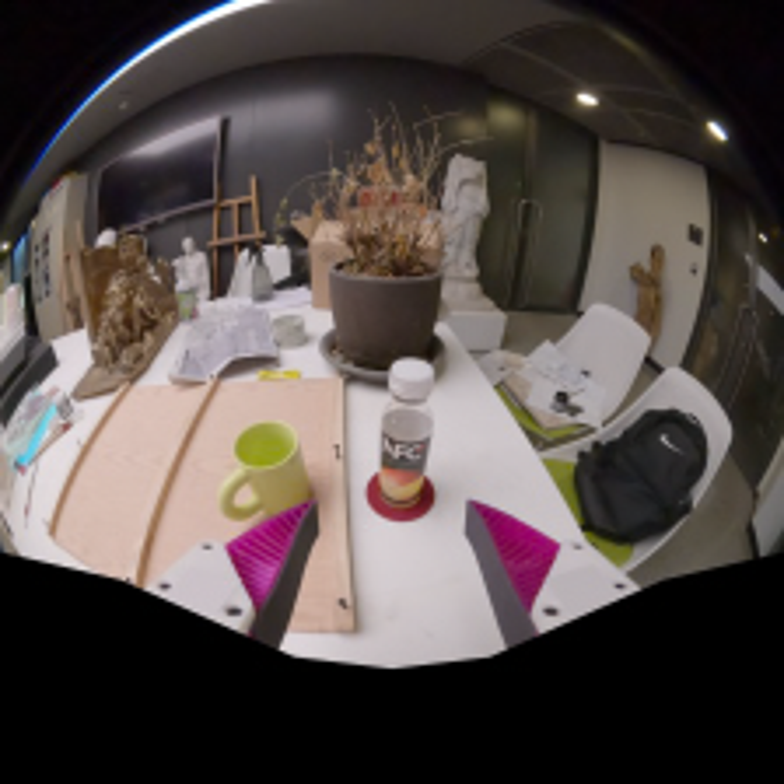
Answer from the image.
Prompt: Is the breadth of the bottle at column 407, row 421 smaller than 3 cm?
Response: No

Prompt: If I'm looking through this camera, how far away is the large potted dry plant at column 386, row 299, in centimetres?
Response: About 50.6 cm

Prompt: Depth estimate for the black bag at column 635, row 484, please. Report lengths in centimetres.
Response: About 56.6 cm

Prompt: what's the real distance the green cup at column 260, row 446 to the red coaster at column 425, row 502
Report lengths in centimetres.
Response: About 21.7 cm

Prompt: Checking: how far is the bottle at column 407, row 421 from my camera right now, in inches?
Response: About 11.1 in

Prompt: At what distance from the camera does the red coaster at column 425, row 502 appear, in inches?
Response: About 14.6 in

